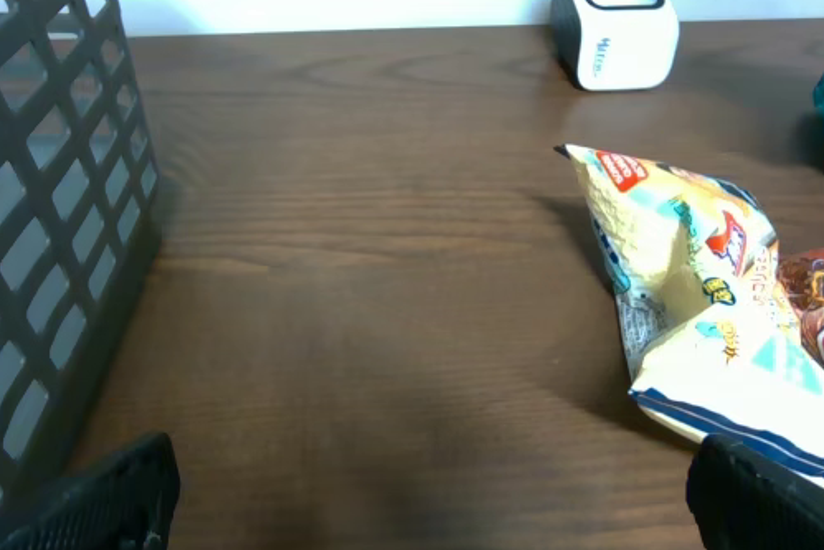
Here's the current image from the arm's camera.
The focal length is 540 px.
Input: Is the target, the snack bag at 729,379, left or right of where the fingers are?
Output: Right.
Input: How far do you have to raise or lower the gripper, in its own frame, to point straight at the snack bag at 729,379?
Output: Down by 41 mm.
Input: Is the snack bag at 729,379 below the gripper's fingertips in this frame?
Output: No.
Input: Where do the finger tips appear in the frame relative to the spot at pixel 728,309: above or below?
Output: Below.
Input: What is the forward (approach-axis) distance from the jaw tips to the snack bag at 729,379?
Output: 77 mm.
